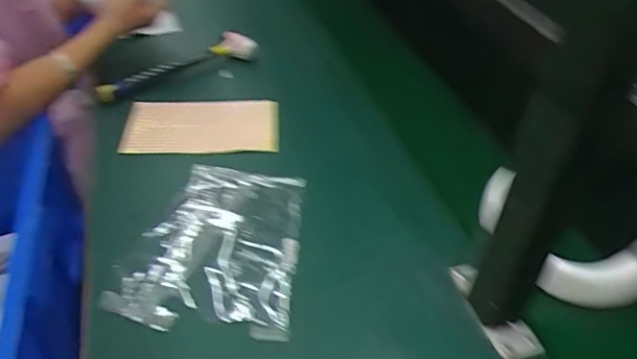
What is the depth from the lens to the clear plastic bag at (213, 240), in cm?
55.7
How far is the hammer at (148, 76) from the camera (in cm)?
79.7
